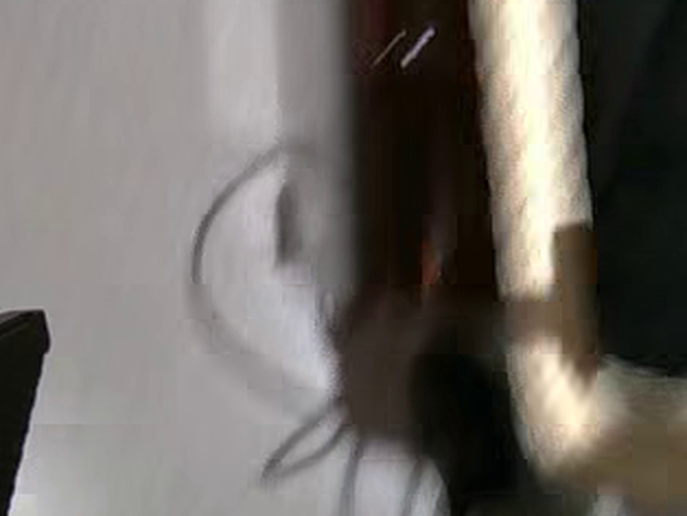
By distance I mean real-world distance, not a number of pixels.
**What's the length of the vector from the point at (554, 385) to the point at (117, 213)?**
Roughly 40.7cm.

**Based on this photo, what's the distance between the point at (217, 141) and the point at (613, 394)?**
Roughly 39.3cm.

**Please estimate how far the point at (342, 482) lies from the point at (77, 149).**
Roughly 28.6cm.

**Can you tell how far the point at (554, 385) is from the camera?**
Roughly 22.7cm.

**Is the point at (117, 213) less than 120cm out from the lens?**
Yes.

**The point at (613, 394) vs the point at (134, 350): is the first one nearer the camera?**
Yes.

